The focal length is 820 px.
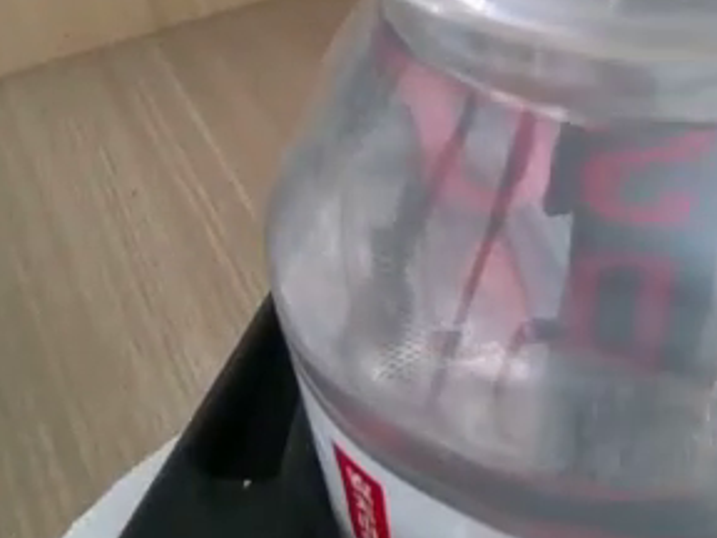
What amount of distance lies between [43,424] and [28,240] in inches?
3.76

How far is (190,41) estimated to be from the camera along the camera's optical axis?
453mm

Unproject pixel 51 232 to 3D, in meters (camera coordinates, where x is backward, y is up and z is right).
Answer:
(-0.357, 0.015, -0.125)

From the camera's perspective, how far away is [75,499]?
271 mm

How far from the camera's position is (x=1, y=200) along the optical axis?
376 millimetres

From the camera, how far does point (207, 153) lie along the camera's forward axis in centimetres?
38.3

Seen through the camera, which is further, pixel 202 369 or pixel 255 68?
pixel 255 68

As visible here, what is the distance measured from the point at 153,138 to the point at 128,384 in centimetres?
14.2

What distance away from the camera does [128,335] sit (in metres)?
0.314

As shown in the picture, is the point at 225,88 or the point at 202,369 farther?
the point at 225,88

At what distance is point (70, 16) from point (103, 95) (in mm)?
53

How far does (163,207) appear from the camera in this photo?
36.0cm

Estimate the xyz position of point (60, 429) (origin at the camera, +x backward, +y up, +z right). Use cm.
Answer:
(-28.9, -5.4, -9.8)

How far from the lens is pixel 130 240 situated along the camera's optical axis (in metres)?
0.349

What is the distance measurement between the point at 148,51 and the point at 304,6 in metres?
0.089

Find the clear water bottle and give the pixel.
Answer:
(641,322)

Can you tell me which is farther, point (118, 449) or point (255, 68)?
point (255, 68)

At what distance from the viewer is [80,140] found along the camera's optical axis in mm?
400
